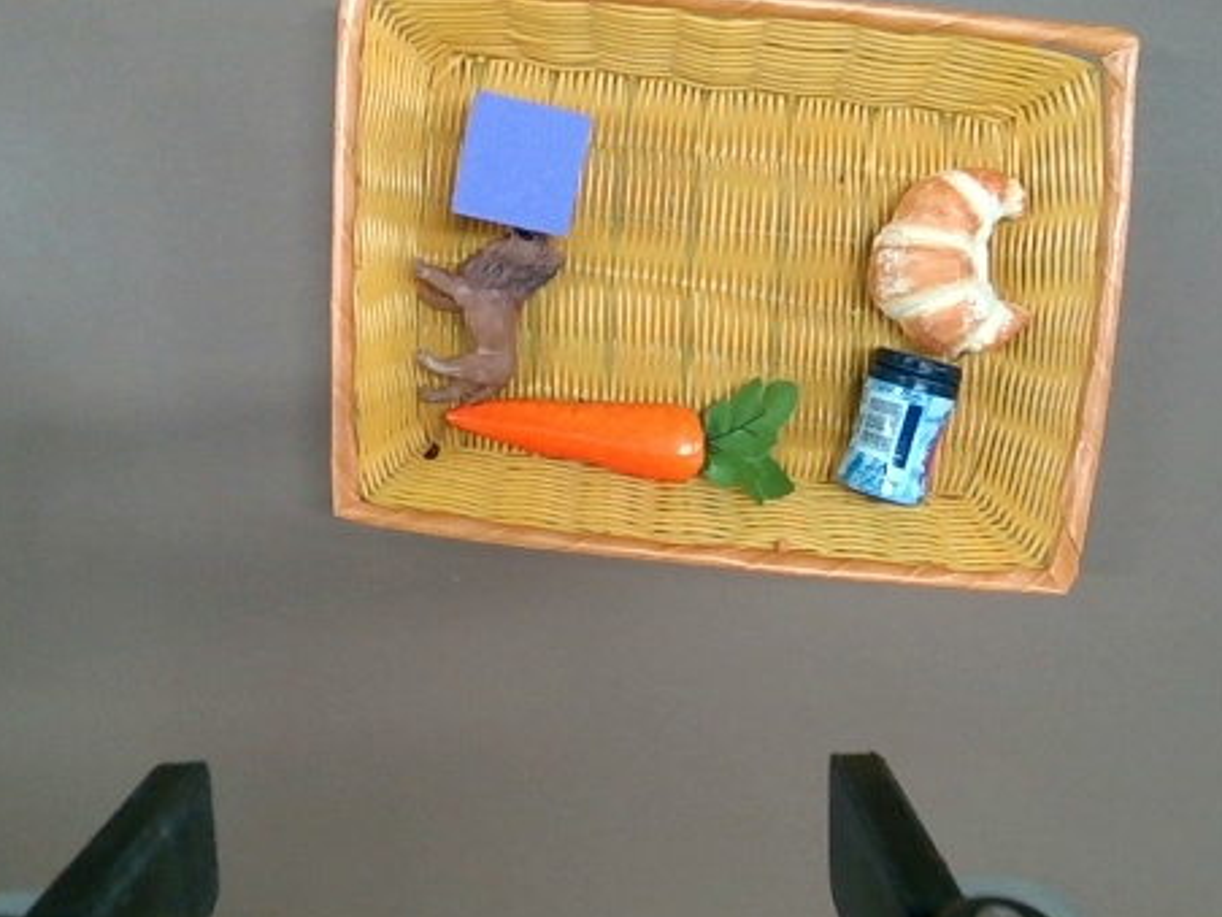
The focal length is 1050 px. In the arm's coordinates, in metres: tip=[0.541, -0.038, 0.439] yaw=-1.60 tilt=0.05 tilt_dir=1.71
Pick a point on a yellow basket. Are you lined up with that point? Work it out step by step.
Yellow basket: at (725, 1)
Where the gripper would land: (607, 402)
Error right in the picture ≈ 0.061 m
Error up in the picture ≈ 0.202 m
Picture right, in the arm's axes = (cos(yaw), sin(yaw)) = (cos(-1.60), sin(-1.60)) = (-0.029, -1.000)
Picture up, in the arm's axes = (-sin(yaw), cos(yaw)) = (1.000, -0.029)
Move = error right · picture right + error up · picture up = 0.061 · (-0.029, -1.000) + 0.202 · (1.000, -0.029) = (0.200, -0.067) m
New position = tip + move = (0.541, -0.038) + (0.200, -0.067) = (0.741, -0.105) m
Length of the move = √(0.200² + (-0.067)²) = 0.211 m
Lined up (within 0.02 m)? 0.211 ≥ 0.02, so no
